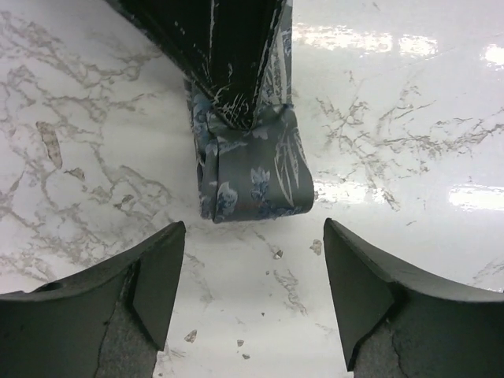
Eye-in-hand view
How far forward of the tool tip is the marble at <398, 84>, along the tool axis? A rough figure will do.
8 cm

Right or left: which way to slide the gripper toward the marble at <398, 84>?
right

